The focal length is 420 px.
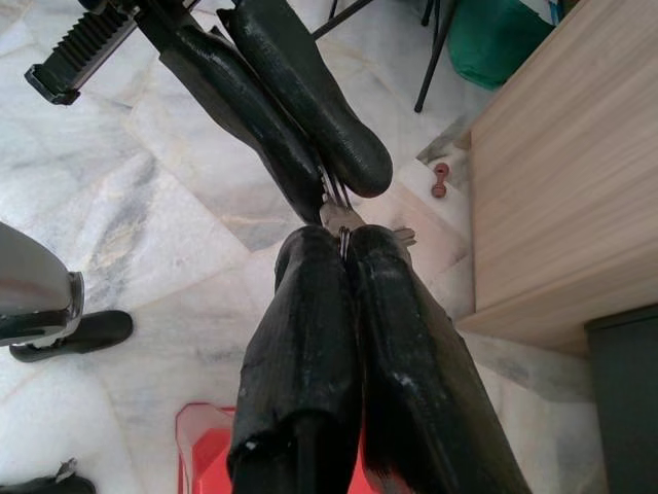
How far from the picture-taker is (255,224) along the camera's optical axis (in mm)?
940

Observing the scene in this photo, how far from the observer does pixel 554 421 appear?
948 millimetres

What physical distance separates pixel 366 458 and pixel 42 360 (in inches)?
33.20

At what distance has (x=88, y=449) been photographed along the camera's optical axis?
2.254ft

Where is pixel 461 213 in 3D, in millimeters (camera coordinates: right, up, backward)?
(361, 82, -1113)

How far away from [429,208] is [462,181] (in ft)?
0.500

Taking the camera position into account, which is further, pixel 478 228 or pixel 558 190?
pixel 478 228

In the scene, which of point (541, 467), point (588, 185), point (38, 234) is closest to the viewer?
point (588, 185)

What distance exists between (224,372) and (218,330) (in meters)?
0.081

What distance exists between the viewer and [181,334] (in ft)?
2.631

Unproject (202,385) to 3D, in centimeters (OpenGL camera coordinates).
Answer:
(-23.7, -26.6, -77.5)

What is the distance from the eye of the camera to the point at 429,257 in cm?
103.2

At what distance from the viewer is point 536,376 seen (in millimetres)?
982

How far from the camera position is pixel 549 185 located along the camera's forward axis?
784mm

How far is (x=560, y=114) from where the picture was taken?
0.797 meters

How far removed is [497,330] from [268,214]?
59.1 cm

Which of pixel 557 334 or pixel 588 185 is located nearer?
pixel 588 185

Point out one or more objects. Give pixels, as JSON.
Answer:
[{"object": "keys", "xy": [340, 218]}]
